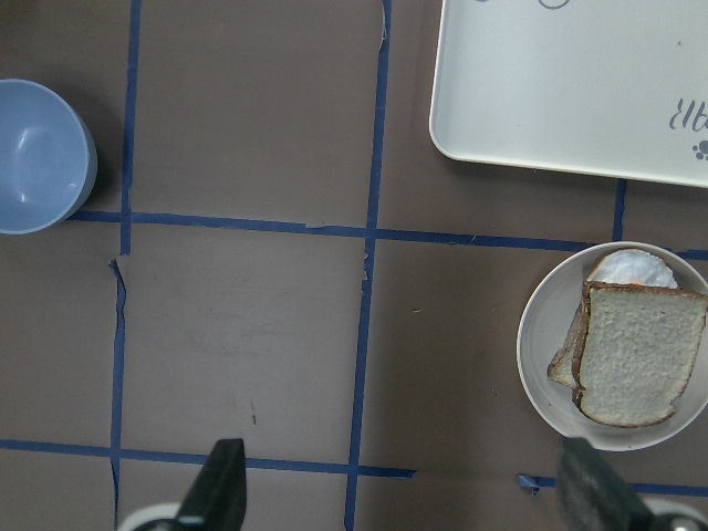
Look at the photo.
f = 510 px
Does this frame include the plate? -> yes
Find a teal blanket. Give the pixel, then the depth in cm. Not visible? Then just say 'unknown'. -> unknown
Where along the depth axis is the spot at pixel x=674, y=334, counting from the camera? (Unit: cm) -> approx. 46.4 cm
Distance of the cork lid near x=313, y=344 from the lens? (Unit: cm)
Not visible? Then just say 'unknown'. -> unknown
